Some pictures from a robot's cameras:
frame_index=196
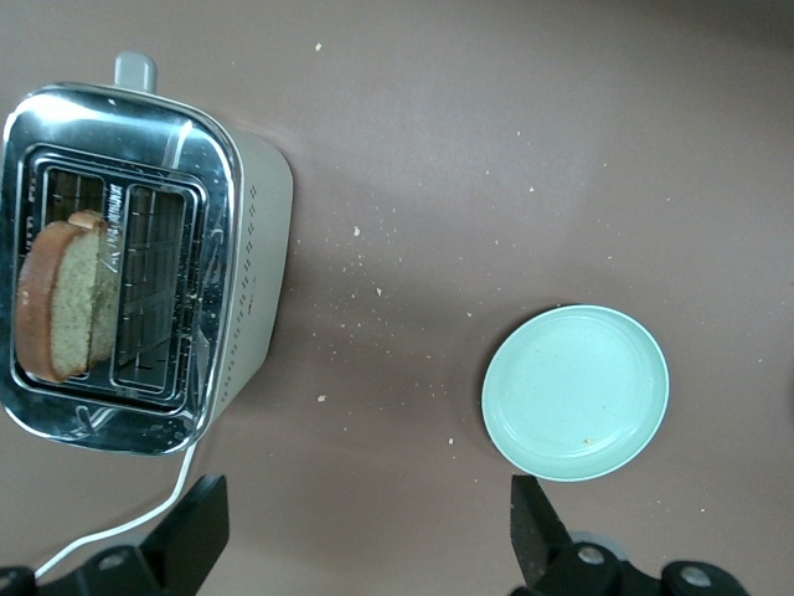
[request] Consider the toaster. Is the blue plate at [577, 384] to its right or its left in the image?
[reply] right
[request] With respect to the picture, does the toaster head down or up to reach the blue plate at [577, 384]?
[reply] down
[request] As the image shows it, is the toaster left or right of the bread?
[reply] right
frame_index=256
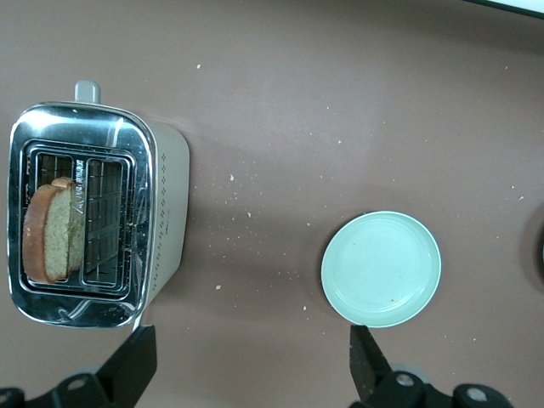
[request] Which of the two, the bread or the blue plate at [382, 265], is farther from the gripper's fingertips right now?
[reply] blue plate
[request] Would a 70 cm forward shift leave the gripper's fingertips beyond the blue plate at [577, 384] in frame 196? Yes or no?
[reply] yes
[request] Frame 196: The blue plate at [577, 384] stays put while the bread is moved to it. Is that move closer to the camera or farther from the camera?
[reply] farther
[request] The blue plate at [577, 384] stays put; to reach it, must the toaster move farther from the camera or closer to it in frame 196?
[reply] farther
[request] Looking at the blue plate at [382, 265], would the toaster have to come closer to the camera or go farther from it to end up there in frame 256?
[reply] farther
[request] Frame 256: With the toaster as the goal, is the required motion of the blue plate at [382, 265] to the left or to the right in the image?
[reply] left
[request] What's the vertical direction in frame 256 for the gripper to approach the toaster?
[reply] up
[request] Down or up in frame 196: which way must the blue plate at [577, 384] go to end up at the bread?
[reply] up
